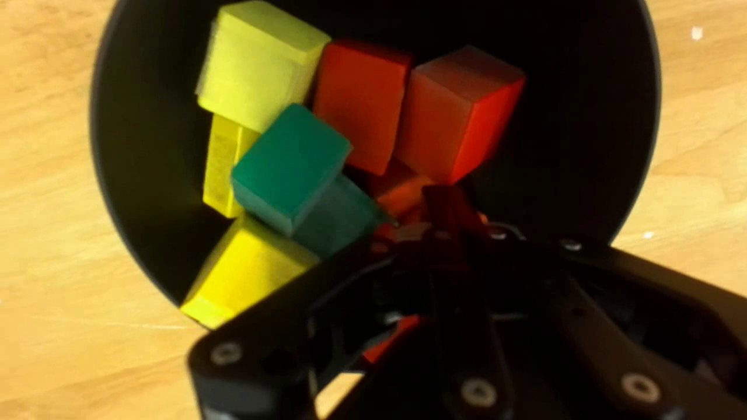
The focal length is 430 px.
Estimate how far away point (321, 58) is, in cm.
15.2
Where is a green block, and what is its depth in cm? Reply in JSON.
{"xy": [289, 160], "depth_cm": 14.2}
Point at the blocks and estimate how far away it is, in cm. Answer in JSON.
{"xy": [362, 107], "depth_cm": 15.6}
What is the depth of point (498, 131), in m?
0.170
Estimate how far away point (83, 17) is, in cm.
16.0
